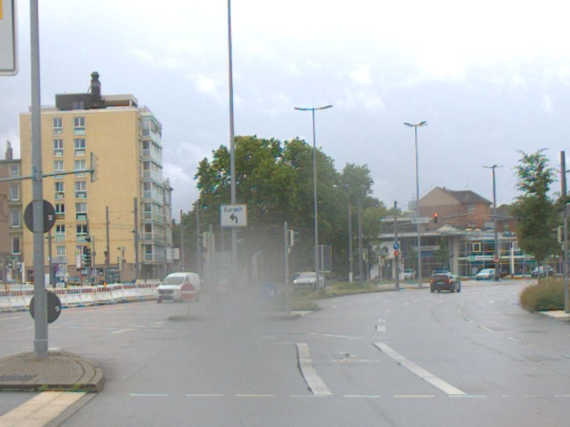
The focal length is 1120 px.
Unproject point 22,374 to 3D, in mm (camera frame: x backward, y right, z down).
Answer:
(-16155, -3862, 2258)

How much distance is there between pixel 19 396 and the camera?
1408 centimetres

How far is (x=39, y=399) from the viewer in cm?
1382

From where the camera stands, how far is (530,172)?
5266cm

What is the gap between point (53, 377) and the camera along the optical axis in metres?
15.6

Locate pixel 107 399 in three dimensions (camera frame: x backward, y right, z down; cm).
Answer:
(-1389, -224, 223)

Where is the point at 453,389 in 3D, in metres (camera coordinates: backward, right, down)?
(-15.48, 2.33, 2.32)

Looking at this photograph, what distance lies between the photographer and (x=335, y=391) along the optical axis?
15214 millimetres

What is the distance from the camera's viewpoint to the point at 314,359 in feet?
68.6

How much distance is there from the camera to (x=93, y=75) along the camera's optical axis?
12.2 m

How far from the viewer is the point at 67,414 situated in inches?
493

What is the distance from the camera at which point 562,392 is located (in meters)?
15.2
